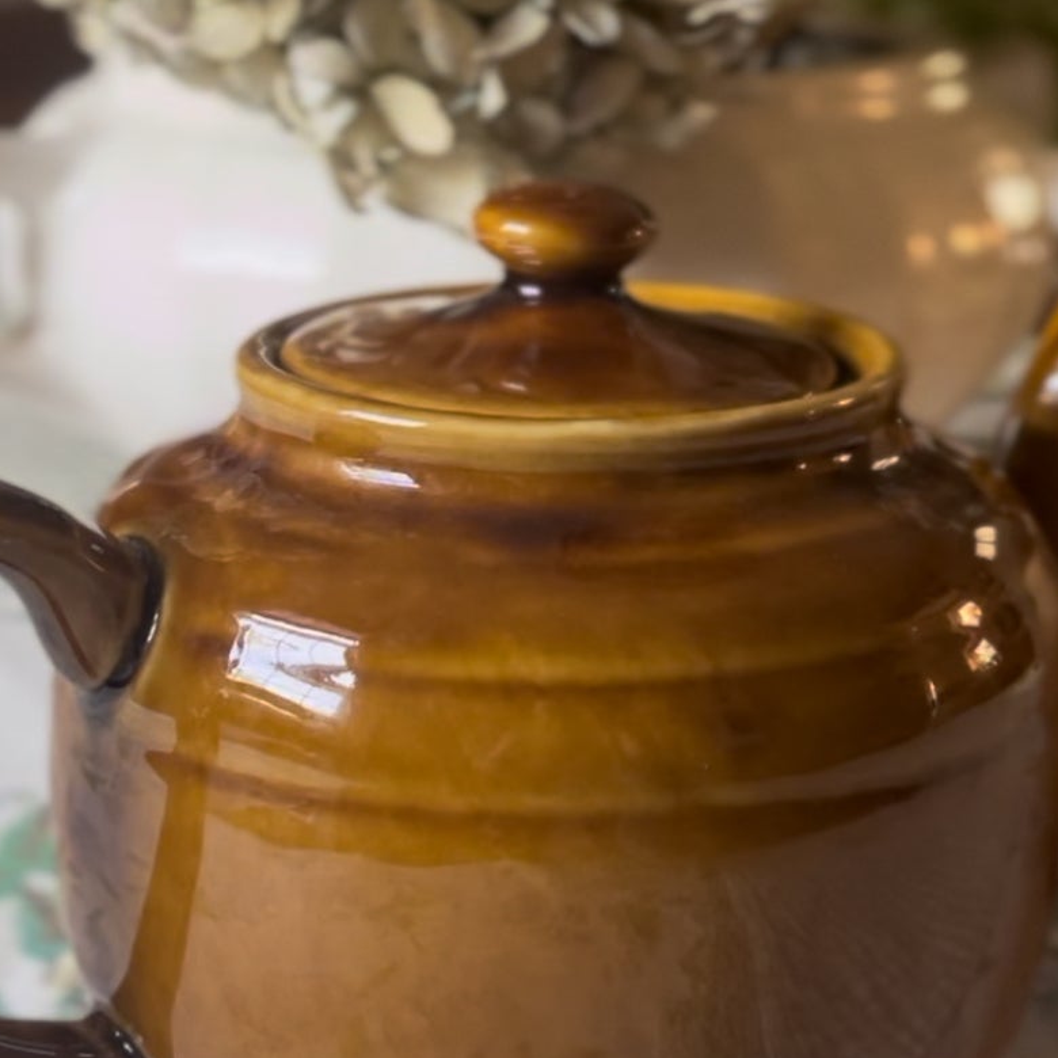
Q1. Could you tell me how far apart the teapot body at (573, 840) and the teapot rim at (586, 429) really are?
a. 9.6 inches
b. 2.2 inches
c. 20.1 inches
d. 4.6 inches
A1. b

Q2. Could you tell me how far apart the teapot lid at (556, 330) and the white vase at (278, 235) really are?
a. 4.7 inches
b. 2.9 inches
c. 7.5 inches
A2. c

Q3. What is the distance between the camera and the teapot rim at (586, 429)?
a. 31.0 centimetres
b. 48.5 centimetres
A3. b

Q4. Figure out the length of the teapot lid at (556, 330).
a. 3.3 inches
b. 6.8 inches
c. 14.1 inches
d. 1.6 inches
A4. a

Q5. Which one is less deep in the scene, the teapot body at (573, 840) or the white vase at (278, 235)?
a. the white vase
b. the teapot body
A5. b

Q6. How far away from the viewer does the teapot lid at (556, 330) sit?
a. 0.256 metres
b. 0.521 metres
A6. b

